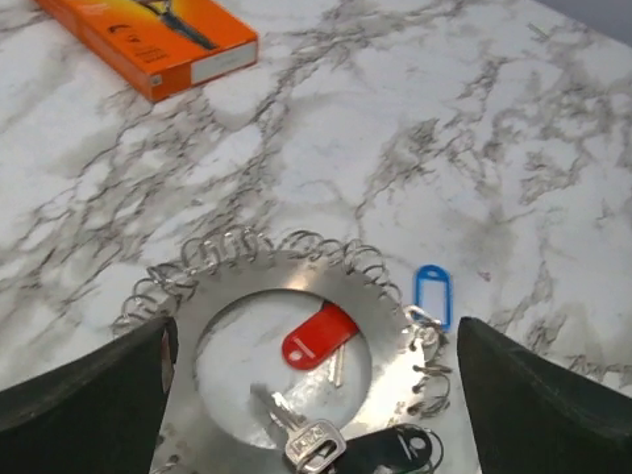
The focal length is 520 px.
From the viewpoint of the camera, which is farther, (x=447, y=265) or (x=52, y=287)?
(x=447, y=265)

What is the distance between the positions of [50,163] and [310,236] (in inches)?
6.44

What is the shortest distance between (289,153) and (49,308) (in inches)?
7.05

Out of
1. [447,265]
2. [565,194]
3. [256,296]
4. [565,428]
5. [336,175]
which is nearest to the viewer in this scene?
[565,428]

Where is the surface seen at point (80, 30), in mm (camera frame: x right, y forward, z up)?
(-173, 394, 152)

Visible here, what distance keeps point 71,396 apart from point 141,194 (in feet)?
0.786

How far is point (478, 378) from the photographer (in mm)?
126

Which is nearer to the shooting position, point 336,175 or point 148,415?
point 148,415

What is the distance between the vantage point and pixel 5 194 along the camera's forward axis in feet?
0.990

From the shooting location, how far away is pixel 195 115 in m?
0.371

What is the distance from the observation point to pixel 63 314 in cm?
25.9

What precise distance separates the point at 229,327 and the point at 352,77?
0.255 metres

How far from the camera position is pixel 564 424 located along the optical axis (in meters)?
0.078

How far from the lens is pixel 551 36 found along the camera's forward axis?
543mm

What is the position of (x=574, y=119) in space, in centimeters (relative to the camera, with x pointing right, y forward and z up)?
(22.8, 44.9, 10.4)

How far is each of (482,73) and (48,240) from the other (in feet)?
1.258

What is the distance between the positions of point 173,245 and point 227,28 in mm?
197

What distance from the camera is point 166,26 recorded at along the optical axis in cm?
39.4

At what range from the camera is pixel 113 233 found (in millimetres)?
295

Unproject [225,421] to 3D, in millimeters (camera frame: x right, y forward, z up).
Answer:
(-42, 236, -86)

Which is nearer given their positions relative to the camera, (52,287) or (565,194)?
(52,287)

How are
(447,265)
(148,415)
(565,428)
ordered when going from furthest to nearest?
1. (447,265)
2. (148,415)
3. (565,428)

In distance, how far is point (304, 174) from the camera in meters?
0.350
